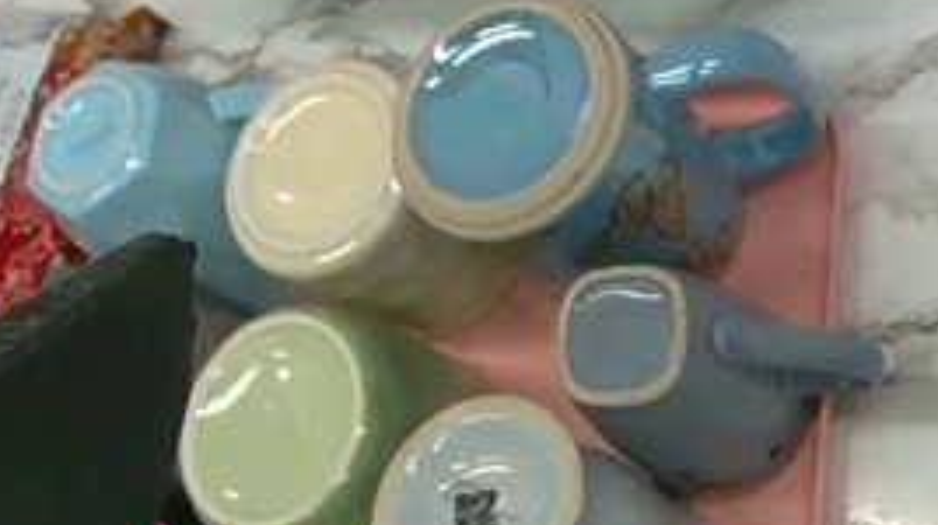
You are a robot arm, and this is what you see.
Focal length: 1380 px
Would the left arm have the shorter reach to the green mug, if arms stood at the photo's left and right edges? yes
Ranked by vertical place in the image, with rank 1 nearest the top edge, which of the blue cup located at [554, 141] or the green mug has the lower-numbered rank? the blue cup
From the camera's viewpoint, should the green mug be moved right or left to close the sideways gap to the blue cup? right
